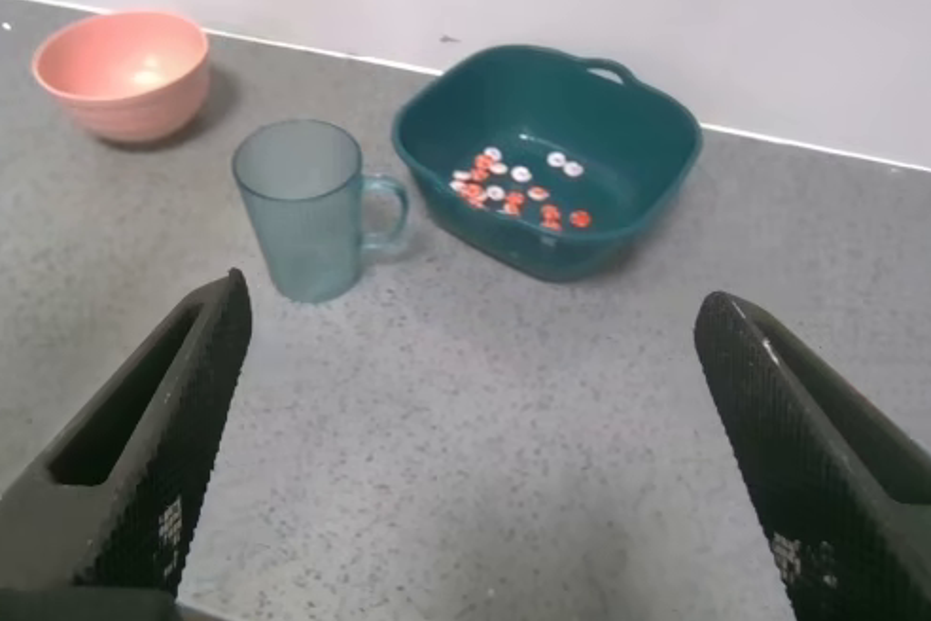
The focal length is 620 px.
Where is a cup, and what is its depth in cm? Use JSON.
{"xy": [301, 209], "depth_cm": 38.2}
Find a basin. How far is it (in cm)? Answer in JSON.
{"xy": [649, 125], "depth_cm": 51.4}
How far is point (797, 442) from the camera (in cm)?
8.9
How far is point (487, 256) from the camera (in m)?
0.501
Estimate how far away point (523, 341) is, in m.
0.450
